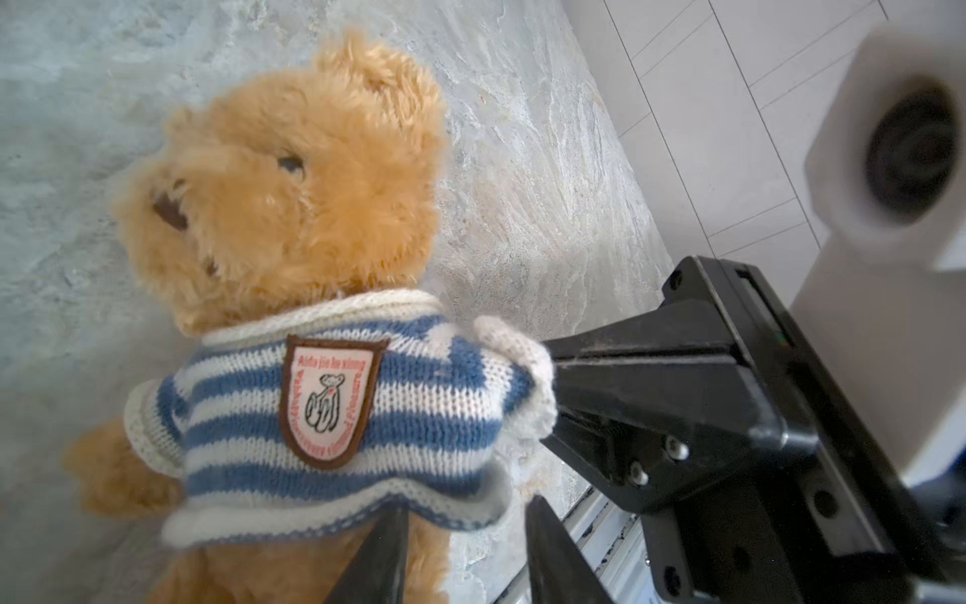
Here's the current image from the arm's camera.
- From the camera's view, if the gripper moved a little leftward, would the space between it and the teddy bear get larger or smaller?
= smaller
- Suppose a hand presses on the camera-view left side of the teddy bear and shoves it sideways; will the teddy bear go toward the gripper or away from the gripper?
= toward the gripper
